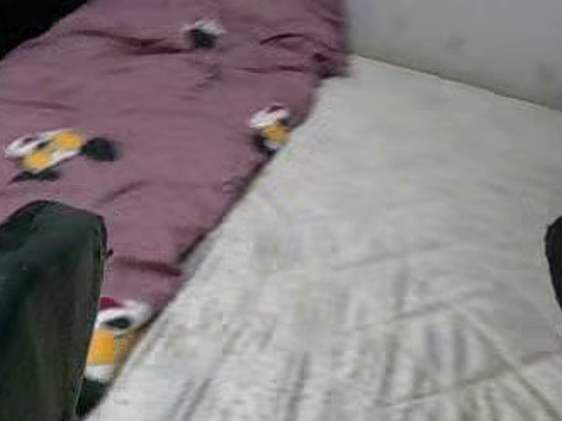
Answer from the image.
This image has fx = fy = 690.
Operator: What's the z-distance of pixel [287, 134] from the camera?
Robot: 99.9 centimetres
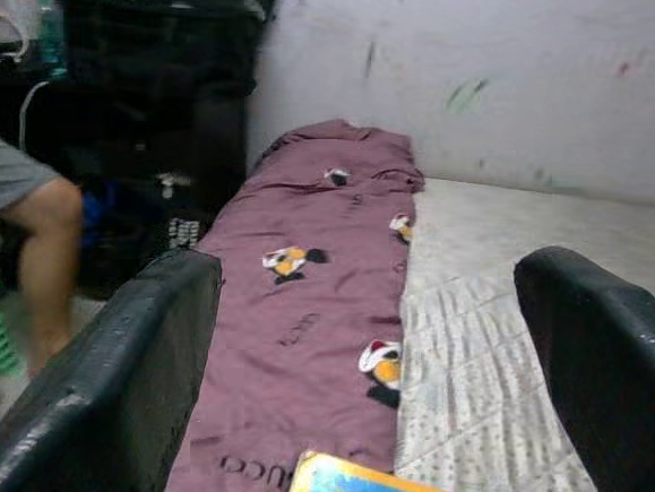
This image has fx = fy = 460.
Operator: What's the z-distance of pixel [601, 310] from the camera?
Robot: 7.2 centimetres
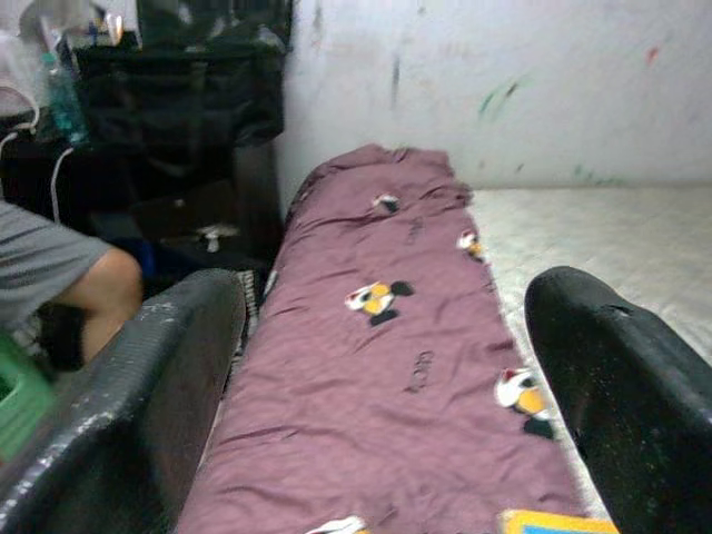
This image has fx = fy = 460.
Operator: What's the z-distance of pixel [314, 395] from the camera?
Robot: 62.1 centimetres
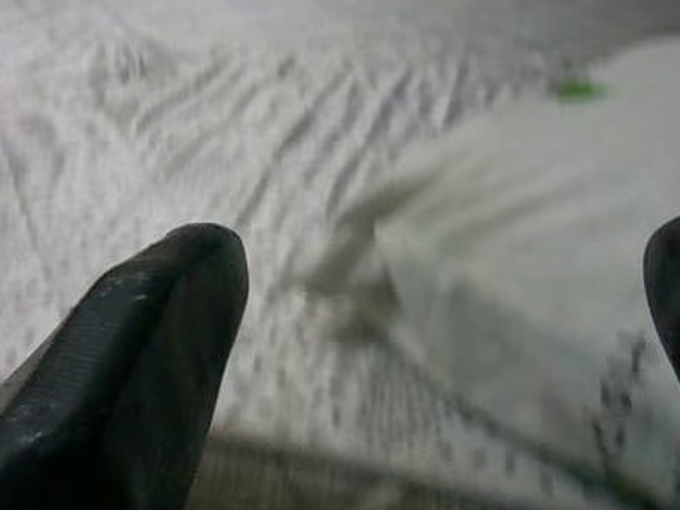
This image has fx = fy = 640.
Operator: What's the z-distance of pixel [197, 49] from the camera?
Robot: 81.2 centimetres
